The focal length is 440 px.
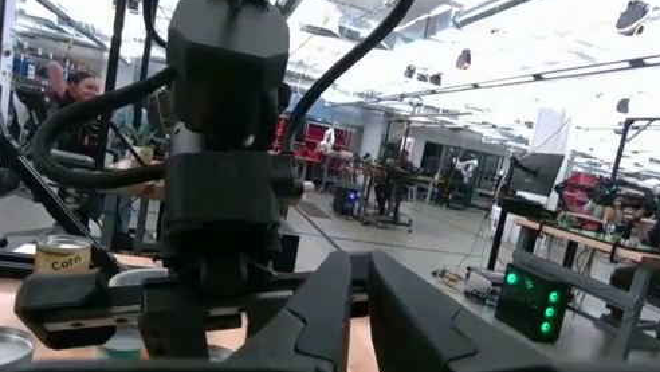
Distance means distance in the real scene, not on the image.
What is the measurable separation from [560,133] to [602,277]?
180.3 centimetres

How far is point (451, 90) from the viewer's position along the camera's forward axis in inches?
214.92

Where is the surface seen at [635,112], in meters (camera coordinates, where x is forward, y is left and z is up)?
(4.735, -3.264, 0.786)

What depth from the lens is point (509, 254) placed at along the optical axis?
4.430 m

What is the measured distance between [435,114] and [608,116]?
6.247 feet

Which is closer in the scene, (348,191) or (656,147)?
(656,147)

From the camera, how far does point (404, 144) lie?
559.8 cm

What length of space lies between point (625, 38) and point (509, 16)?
1.167 m

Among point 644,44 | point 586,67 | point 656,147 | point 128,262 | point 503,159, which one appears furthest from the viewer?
point 503,159

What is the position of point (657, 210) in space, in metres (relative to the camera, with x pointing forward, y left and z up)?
(3.215, -2.400, -0.179)

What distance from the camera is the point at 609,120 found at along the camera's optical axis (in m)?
4.956

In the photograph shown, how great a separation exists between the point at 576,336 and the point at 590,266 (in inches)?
22.81

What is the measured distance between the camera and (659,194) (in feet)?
10.882

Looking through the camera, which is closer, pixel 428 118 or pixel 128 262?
pixel 128 262

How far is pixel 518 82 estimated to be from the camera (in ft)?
17.132

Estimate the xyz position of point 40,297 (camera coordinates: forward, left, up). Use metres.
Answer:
(0.186, 0.128, -0.049)

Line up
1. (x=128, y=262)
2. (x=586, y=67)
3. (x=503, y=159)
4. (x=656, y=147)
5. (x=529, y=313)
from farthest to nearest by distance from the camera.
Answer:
(x=503, y=159), (x=586, y=67), (x=656, y=147), (x=529, y=313), (x=128, y=262)

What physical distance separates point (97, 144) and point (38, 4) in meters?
3.179

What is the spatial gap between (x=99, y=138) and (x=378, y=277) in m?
2.367

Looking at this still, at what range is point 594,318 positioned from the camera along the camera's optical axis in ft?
11.430

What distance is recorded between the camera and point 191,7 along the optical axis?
0.714ft

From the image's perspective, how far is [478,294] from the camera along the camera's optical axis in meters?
3.841
